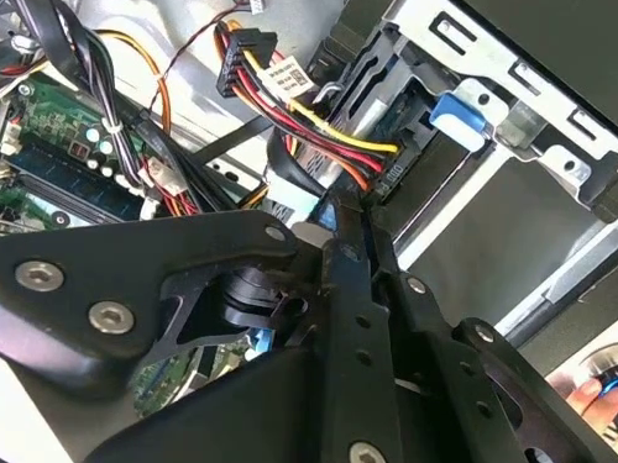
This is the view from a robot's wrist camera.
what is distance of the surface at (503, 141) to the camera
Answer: Roughly 6.0 inches.
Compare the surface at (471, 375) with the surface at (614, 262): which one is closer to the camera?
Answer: The surface at (471, 375) sits closer.
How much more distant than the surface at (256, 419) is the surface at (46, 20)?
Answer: About 4.0 inches.
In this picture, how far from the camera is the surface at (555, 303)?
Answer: About 6.4 inches from the camera.
